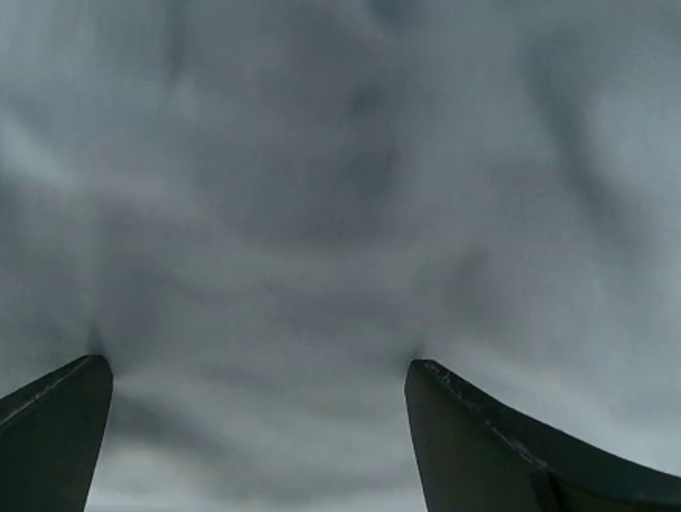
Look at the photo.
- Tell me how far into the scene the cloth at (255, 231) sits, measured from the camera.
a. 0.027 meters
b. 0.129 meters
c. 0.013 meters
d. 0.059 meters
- b.
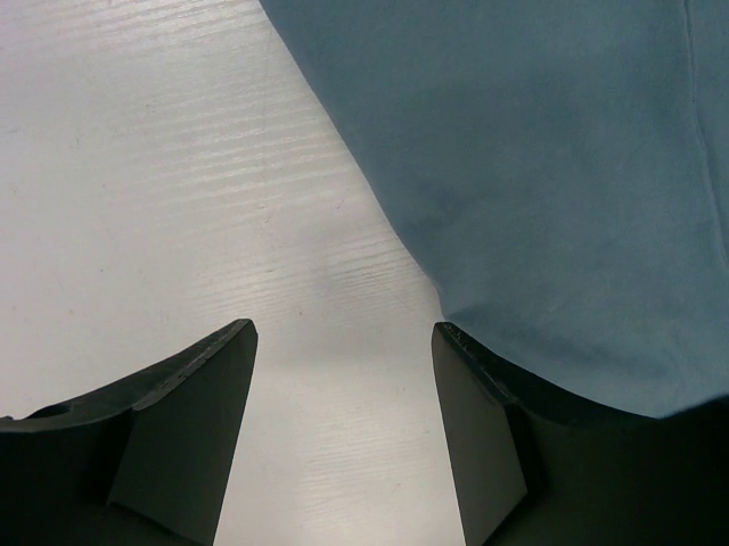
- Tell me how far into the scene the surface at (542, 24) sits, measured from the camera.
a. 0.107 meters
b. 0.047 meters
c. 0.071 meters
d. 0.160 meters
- d.
